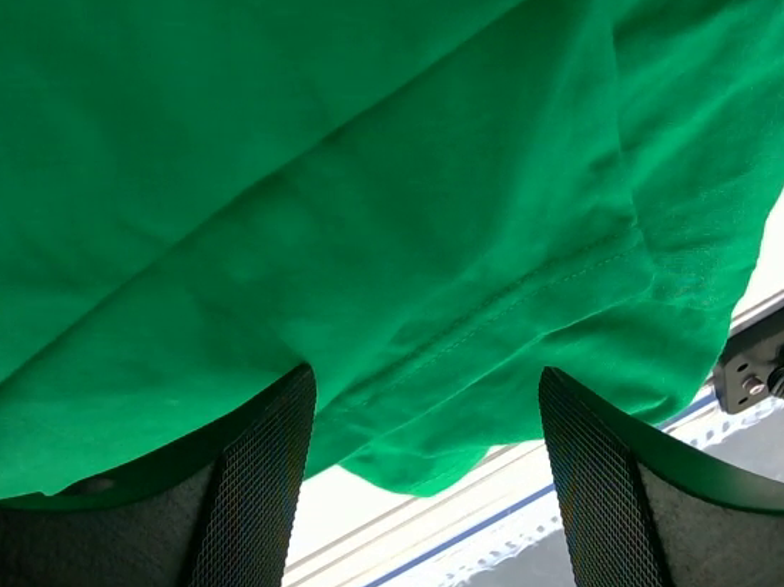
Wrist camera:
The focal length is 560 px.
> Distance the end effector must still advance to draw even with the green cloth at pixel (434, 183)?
1.7 centimeters
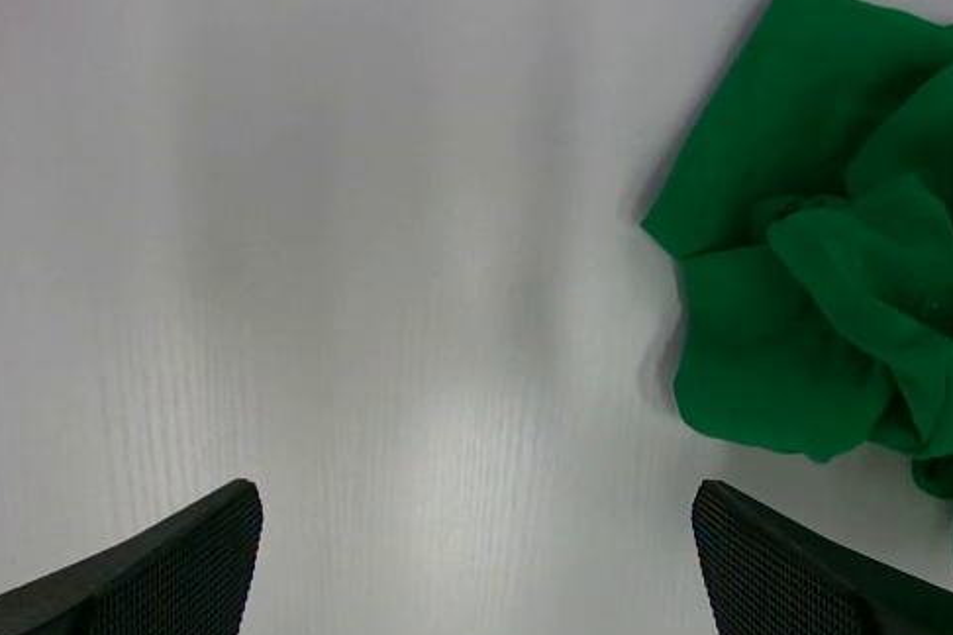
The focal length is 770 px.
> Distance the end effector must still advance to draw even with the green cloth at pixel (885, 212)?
12.5 centimeters
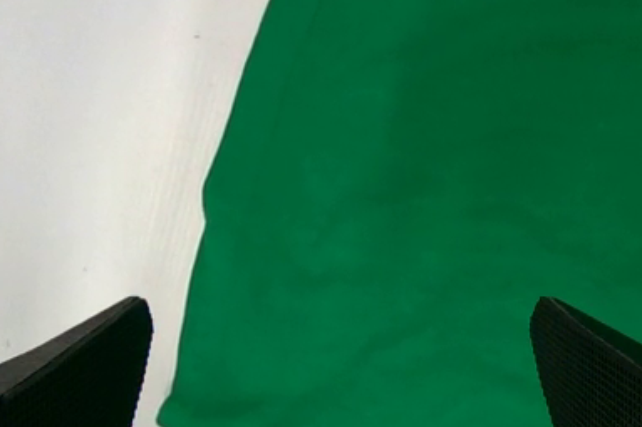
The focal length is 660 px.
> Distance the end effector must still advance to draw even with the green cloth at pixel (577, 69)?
14.5 centimeters
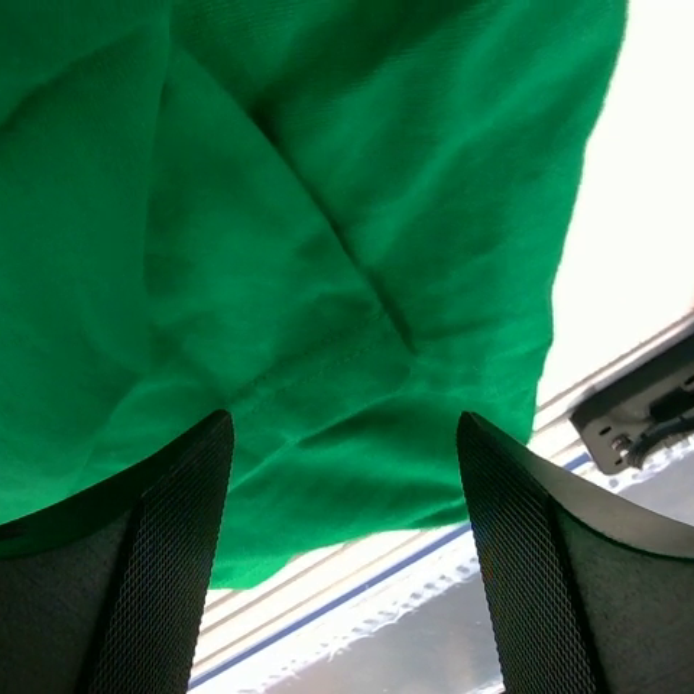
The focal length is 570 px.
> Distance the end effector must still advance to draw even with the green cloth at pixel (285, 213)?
1.9 centimeters
